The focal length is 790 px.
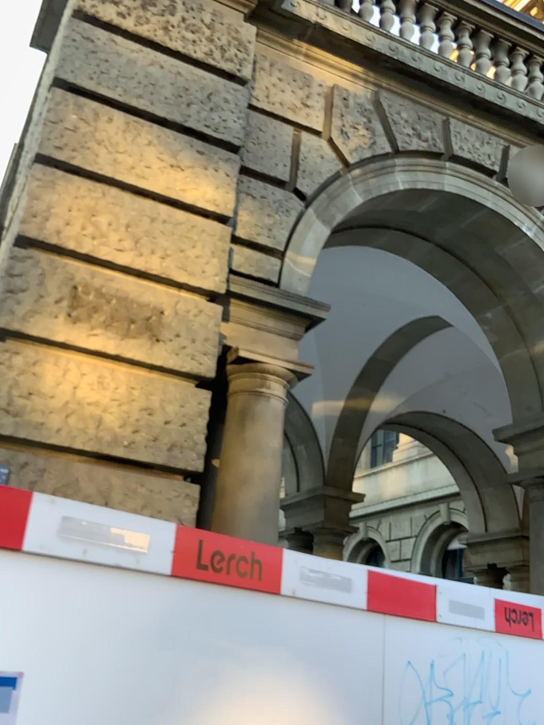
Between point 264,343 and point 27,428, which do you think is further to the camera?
point 264,343

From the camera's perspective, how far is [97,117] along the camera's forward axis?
441cm

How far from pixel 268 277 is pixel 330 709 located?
2.71 metres

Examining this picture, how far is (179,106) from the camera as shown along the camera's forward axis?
4.69 m

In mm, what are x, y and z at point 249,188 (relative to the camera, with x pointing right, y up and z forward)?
(-140, 1087, 4895)

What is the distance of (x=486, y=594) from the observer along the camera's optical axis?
363 cm

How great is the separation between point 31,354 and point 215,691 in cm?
204

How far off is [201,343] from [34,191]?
1.19 meters

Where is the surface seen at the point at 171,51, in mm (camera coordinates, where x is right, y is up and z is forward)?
(-616, 1914, 4786)

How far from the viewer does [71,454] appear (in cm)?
376

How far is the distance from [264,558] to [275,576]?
0.23 feet

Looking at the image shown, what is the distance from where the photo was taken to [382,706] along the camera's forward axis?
119 inches

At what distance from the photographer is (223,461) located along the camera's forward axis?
173 inches

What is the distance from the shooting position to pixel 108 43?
4.56 metres

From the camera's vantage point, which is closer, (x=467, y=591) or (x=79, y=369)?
(x=467, y=591)

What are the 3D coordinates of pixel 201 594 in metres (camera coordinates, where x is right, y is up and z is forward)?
(-0.22, -0.71, 2.45)

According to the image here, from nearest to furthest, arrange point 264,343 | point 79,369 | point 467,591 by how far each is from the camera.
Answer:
point 467,591 < point 79,369 < point 264,343

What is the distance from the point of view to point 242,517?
14.3 ft

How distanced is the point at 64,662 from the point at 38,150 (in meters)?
2.97

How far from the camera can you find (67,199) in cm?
418

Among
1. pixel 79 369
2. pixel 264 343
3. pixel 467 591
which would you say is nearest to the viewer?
pixel 467 591

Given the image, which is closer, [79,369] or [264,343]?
[79,369]

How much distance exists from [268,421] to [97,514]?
2.49m
